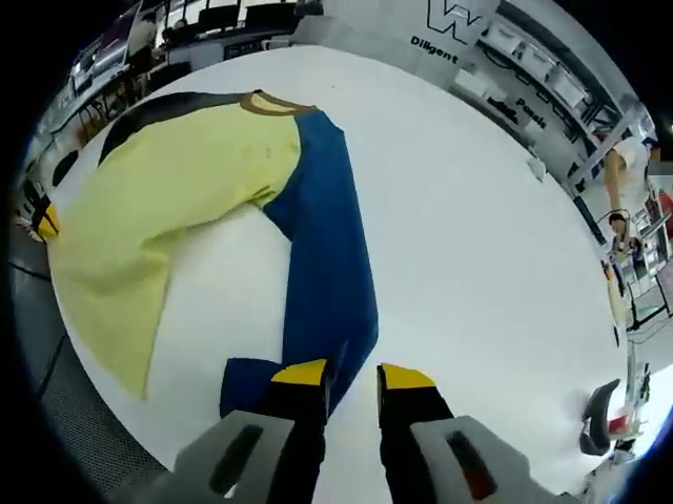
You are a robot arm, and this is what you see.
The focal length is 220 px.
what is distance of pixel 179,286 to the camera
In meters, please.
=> The depth is 0.132 meters.
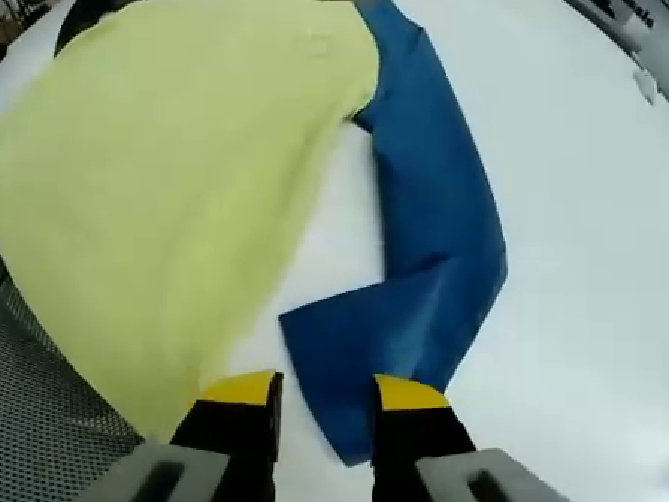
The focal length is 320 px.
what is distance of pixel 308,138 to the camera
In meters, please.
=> The depth is 0.187 meters.
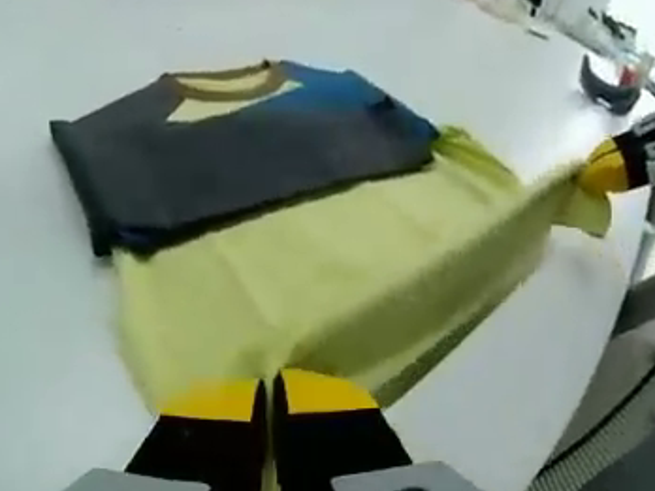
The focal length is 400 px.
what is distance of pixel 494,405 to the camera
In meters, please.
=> The depth is 0.202 meters.
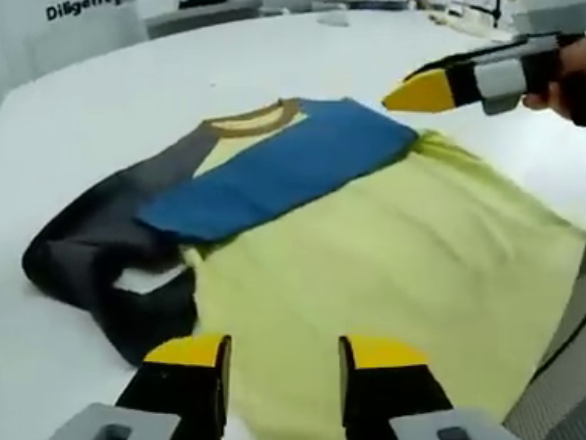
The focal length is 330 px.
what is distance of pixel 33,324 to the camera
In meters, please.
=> The depth is 0.193 meters.
